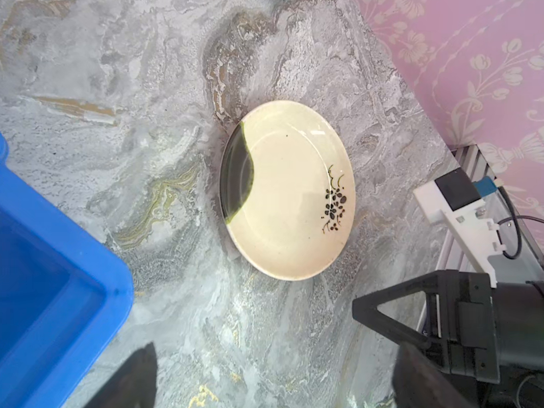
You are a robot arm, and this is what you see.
Question: In which direction and by how much should the end effector translate sideways to align with the cream flowered plate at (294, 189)? Use centimetres. Number only. Use signs: + is right.
Answer: +2.1

Question: Guess how far the cream flowered plate is from the lens. Use centimetres. Number only.
Answer: 33.1

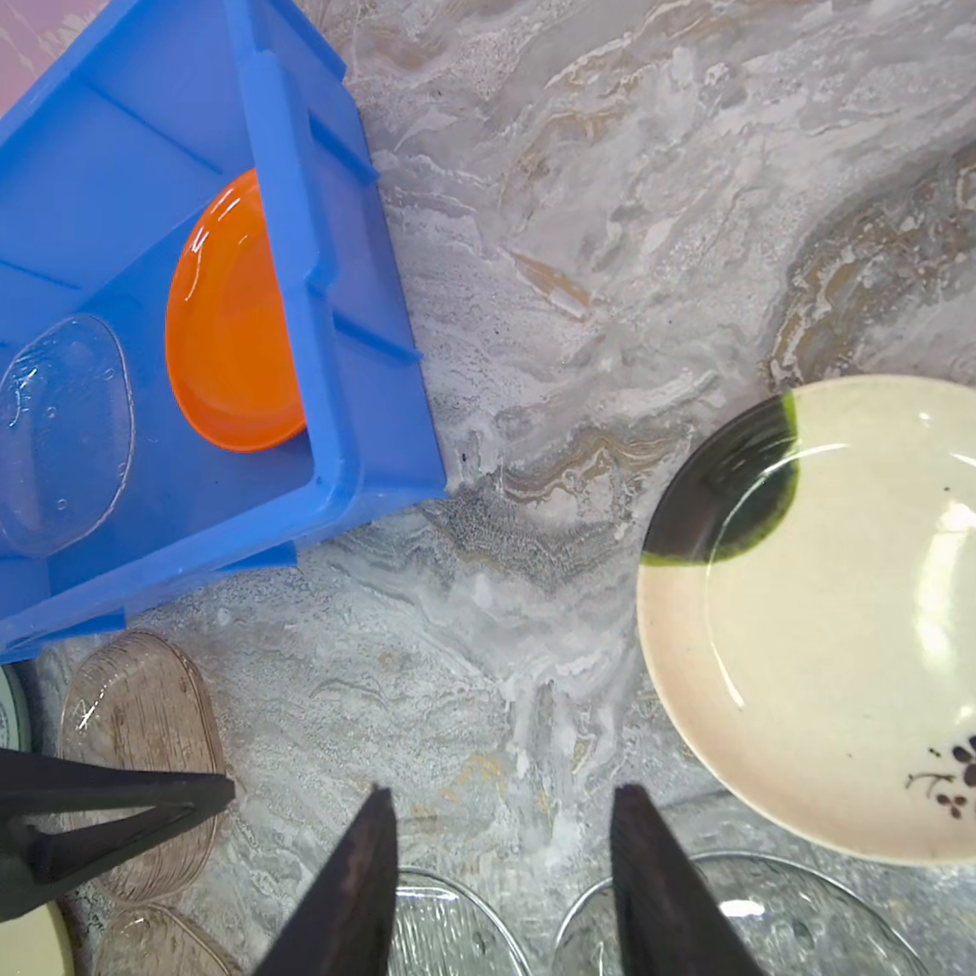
Question: In which direction and by how much should the end effector translate sideways to align with the orange plate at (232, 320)? Use centimetres. Number only. Positive means right.
Answer: -15.3

Question: Guess how far the orange plate is from the lens. Use centimetres. Number only.
Answer: 33.4

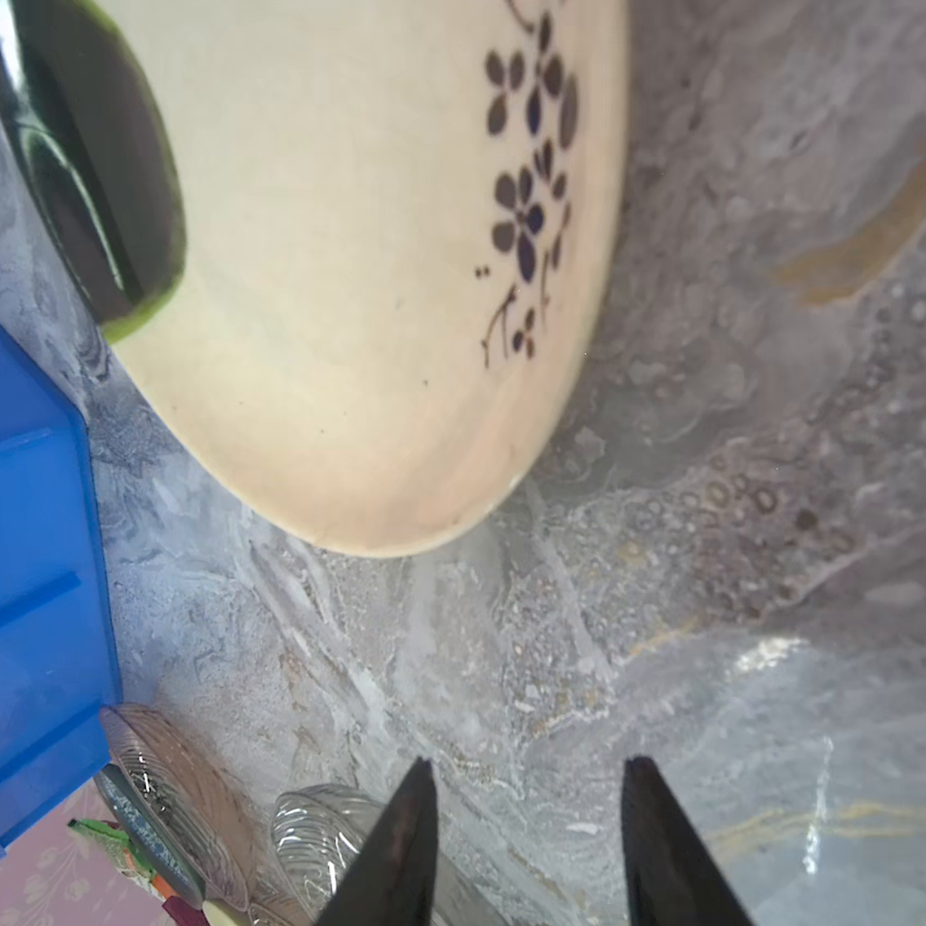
Question: In which direction and by how much should the end effector translate sideways to align with the cream flowered plate at (350, 296)? Use centimetres. Number only. Use signs: + is right.
Answer: -3.4

Question: Guess how far the cream flowered plate at (350, 296) is from the lens. Use centimetres. Number only.
Answer: 11.2

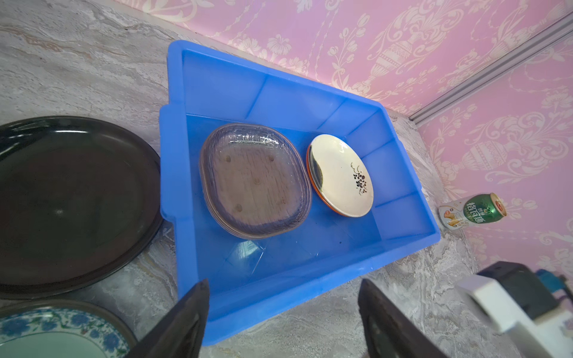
Question: In which direction and by how much should the end effector translate sideways to align with the orange plate at (311, 177)? Use centimetres. Number only. Count right as positive.
Answer: +4.5

Question: Guess how far the cream flowered plate at (341, 175) is from the lens. Use centimetres. Number only.
Answer: 37.7

